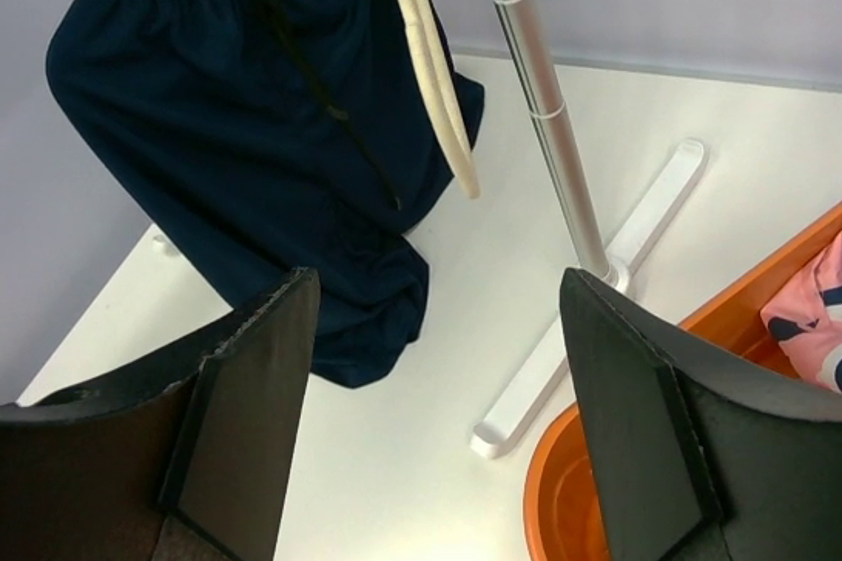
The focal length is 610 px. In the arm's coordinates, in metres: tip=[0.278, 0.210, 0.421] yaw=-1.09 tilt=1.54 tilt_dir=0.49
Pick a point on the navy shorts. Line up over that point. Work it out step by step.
Navy shorts: at (238, 137)
Going straight down, the gripper lands at: (606, 547)
Gap right in the picture ≈ -0.189 m
Gap up in the picture ≈ 0.227 m
Picture right, in the arm's axes = (cos(yaw), sin(yaw)) = (cos(-1.09), sin(-1.09)) = (0.462, -0.887)
Picture up, in the arm's axes = (-sin(yaw), cos(yaw)) = (0.887, 0.462)
Move = gap right · picture right + gap up · picture up = -0.189 · (0.462, -0.887) + 0.227 · (0.887, 0.462) = (0.114, 0.273) m
Goal = tip + move = (0.278, 0.210) + (0.114, 0.273) = (0.392, 0.483) m
Length of the move = √(0.114² + 0.273²) = 0.296 m
Lined up before the move (within 0.02 m)? 0.296 ≥ 0.02, so no
